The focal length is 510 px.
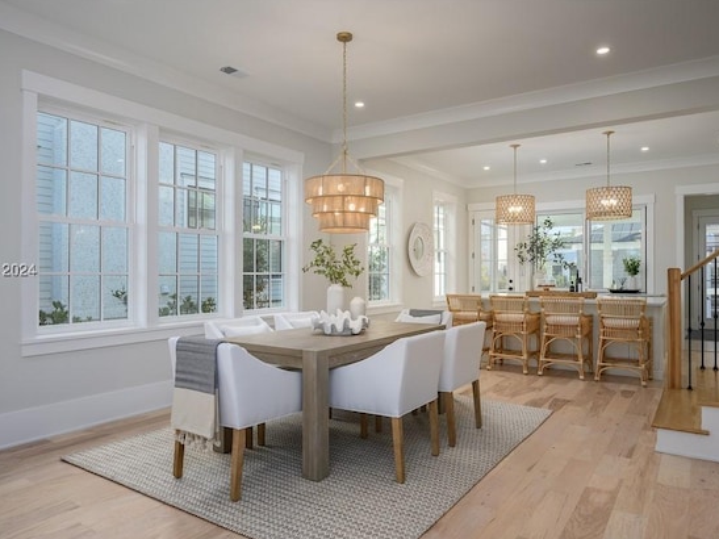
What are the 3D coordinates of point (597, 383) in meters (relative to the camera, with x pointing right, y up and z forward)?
(2.46, -1.18, 5.33)

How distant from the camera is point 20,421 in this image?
11.1 feet

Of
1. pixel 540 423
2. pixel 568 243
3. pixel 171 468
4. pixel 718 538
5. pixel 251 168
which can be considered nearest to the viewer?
pixel 718 538

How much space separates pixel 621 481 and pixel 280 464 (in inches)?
74.5

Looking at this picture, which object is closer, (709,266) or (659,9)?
(659,9)

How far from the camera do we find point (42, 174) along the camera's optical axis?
362cm

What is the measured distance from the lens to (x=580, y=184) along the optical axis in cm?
839

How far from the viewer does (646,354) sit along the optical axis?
5401mm

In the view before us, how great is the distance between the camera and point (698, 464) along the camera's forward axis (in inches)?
121

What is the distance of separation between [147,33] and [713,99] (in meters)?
4.34

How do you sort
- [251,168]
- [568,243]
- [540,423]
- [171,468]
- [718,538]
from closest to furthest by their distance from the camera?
[718,538], [171,468], [540,423], [251,168], [568,243]

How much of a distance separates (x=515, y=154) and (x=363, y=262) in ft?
8.82

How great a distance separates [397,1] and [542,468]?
2.94m

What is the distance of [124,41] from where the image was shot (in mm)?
3751

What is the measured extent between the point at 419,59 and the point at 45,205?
298 centimetres

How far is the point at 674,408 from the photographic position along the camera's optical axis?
3.48 m

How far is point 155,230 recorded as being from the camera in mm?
4237

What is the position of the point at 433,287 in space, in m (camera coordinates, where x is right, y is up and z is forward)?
(1.17, -0.28, 8.20)

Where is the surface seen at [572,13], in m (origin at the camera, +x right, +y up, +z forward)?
(1.37, 1.64, 3.32)

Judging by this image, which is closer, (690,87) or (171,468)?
(171,468)

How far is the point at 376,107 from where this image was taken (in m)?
5.21

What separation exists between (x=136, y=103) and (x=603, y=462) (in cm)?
420

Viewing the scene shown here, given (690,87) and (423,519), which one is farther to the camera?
(690,87)
